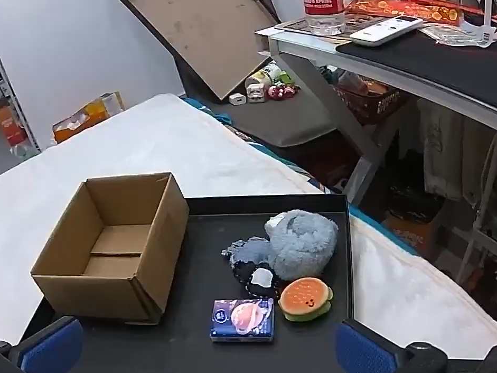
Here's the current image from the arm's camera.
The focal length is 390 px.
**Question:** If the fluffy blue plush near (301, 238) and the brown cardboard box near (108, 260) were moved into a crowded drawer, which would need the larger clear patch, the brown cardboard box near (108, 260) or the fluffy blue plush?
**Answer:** the brown cardboard box

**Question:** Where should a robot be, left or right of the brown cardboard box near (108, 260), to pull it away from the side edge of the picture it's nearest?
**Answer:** right

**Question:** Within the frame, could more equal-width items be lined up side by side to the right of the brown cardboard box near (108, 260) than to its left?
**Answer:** yes

